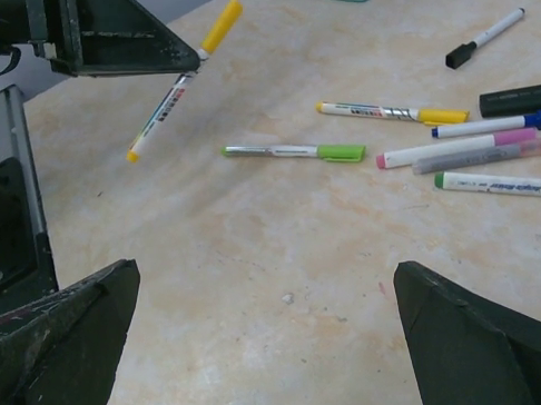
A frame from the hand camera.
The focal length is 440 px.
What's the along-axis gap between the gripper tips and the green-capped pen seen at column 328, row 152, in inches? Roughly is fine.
~8 in.
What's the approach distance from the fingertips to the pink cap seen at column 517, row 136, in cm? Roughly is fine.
~18 cm.
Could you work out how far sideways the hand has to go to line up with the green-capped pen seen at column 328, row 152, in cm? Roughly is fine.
Right 5 cm.
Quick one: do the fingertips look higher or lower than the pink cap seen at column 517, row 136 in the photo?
Lower.
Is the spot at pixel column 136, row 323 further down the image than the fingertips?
Yes.
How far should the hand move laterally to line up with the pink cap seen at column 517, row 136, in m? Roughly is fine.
Right 0.19 m.
